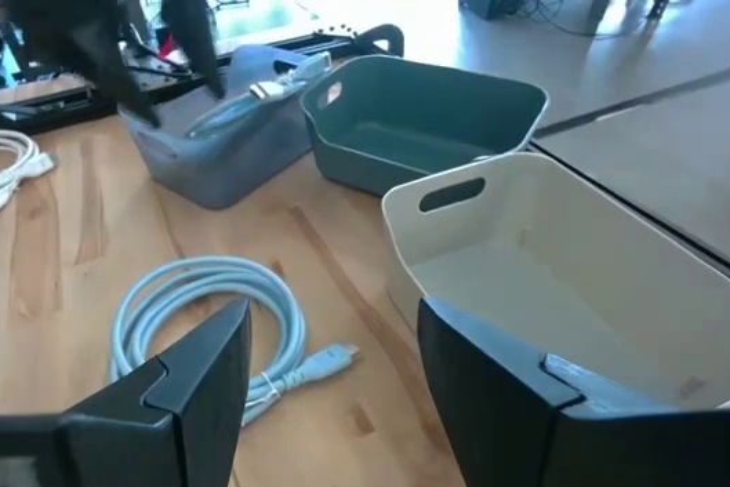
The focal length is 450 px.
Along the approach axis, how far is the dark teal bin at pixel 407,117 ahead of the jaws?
Around 16.6 in

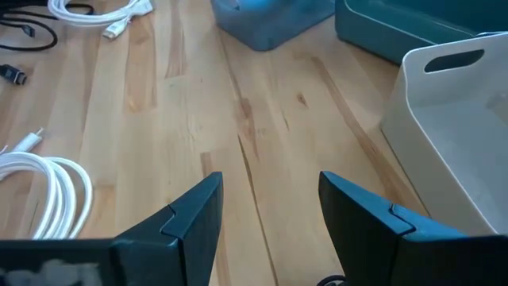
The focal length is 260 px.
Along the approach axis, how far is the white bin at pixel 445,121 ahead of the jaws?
Around 6.5 in

